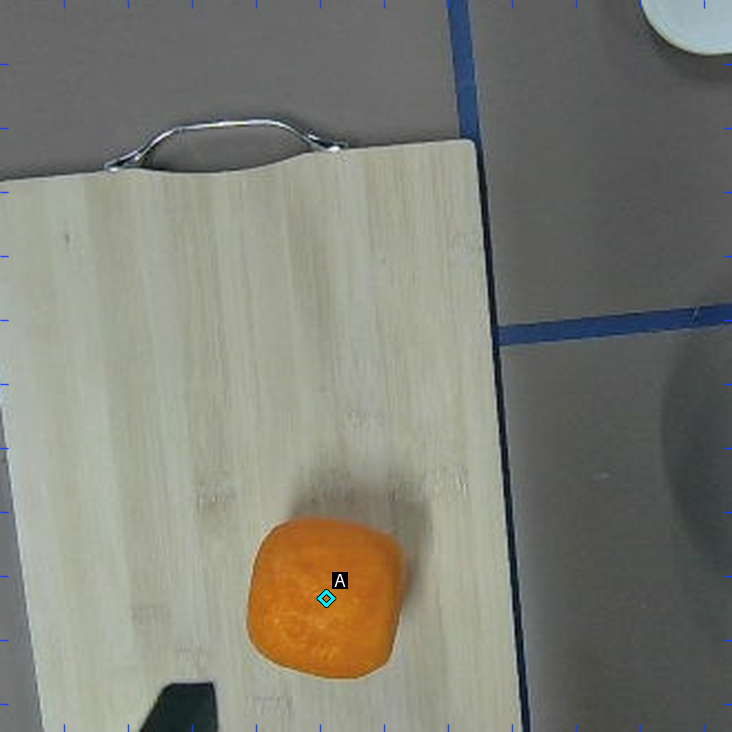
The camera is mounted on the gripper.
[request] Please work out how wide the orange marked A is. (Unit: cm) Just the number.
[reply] 7.0
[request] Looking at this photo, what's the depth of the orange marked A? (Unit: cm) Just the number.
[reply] 46.4
